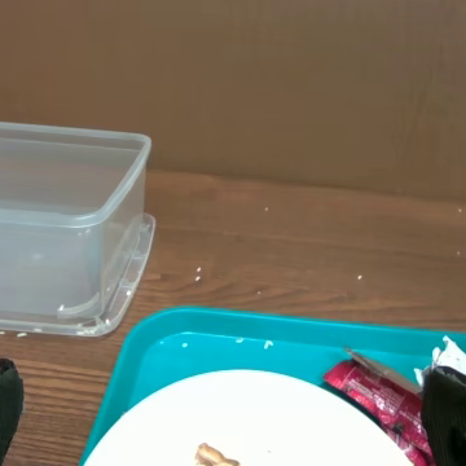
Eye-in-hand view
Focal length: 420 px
In gripper terms, how much left/right and up/down until the tool tip points at the red wrapper at (387,400), in inches? Format: JSON Use signs: + is left and down.
Answer:
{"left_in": -4.2, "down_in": 5.7}
I need to point straight at the white plate at (262,414). How much left/right, how much up/down, in inches? Format: JSON Count left and down as positive.
Answer:
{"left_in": -1.0, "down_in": 5.7}
Tell the distance of the fingers tips to the teal tray at (189,342). Use inches. Format: JSON
Answer:
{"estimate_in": 9.5}
What's the remaining forward stroke to the white plate at (262,414), in inches? Format: JSON
Answer:
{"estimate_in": 4.5}
Quick one: depth of the red wrapper at (387,400), in inches? Format: JSON
Answer:
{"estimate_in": 10.8}
